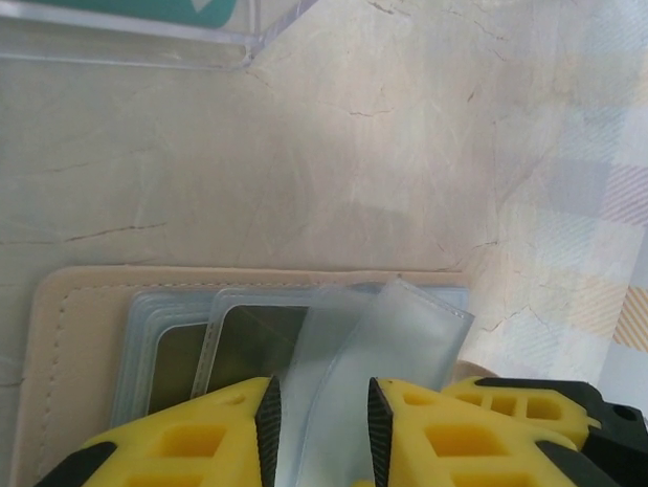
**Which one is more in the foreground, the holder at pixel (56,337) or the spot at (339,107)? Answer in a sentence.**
Looking at the holder at pixel (56,337) and the spot at (339,107), the camera sits closer to the holder at pixel (56,337).

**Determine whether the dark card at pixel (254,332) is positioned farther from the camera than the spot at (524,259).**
nope

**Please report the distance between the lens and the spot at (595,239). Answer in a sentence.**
The z-distance from the camera to the spot at (595,239) is 34 centimeters.

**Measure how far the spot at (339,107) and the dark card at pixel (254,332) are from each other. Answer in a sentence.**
The dark card at pixel (254,332) lies at a distance from the spot at (339,107) of about 6 centimeters.

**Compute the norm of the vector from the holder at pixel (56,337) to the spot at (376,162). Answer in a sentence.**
From the holder at pixel (56,337) to the spot at (376,162) it is 9 centimeters.

